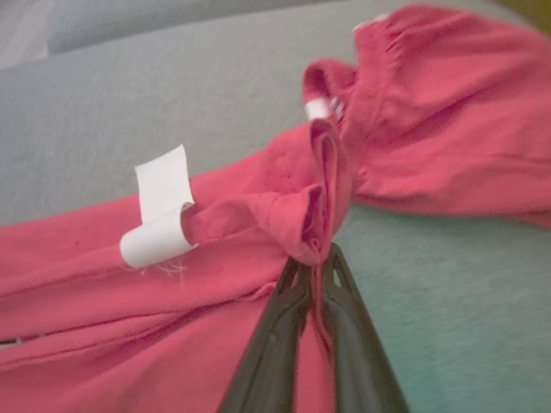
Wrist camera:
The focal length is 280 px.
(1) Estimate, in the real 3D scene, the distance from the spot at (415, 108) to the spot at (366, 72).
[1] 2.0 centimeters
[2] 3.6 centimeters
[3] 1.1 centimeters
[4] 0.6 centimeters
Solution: 2
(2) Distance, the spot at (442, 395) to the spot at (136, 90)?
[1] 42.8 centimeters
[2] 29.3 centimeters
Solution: 2
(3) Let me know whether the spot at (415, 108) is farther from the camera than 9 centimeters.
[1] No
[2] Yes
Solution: 2
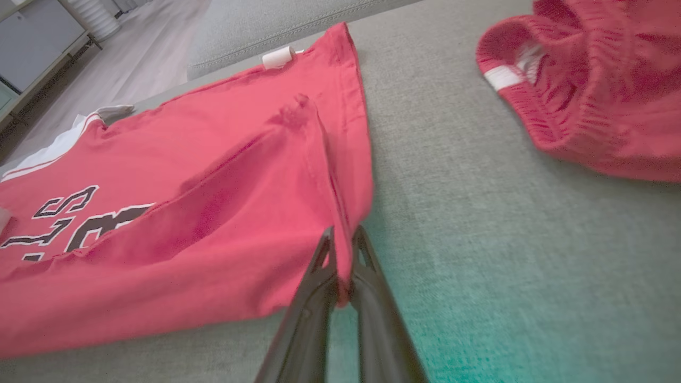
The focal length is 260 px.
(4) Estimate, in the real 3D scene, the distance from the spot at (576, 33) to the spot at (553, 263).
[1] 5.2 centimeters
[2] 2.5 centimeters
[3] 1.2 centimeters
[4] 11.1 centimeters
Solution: 4
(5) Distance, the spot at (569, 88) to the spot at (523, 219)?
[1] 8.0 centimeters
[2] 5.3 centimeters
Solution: 1
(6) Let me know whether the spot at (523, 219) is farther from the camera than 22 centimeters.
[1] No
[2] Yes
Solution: 1
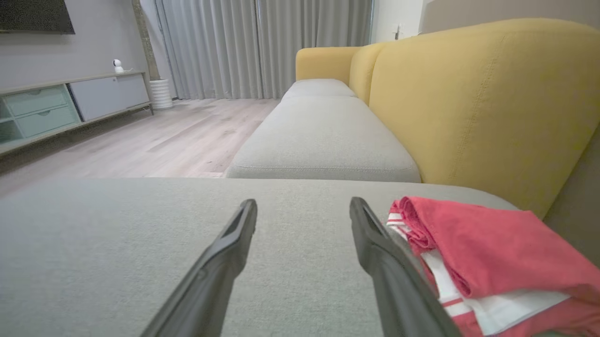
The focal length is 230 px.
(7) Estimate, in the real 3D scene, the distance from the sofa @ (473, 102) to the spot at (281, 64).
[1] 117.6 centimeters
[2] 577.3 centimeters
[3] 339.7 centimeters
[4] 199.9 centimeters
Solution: 3
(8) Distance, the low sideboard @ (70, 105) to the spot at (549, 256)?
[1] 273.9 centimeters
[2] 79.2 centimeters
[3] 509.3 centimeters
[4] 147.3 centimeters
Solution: 1
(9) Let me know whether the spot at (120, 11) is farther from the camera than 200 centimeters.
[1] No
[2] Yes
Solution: 2
